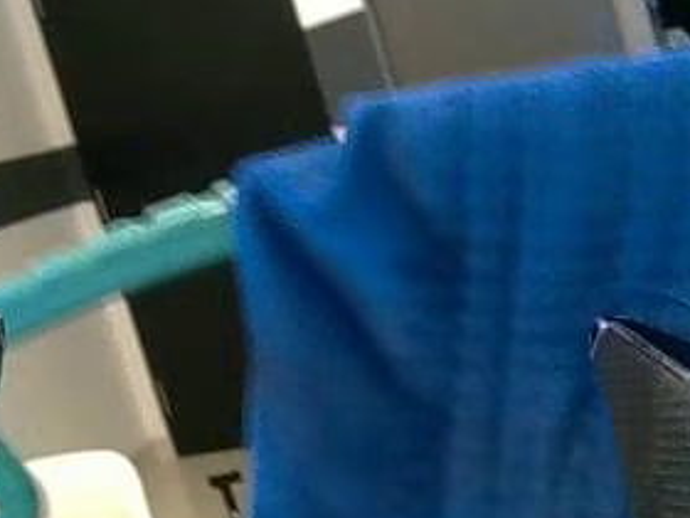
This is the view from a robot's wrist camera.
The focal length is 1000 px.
the depth at the surface at column 486, row 358? (Unit: cm) A rough figure will do.

12cm

I'd like the distance from the camera to the surface at column 484, row 504. (Unit: cm) A rough figure will do.

13cm

the depth at the surface at column 121, row 250? (Unit: cm) A rough figure will do.

13cm

Estimate the camera's range to the surface at column 410, row 164. (Unit: cm) A rough figure will do.

12cm

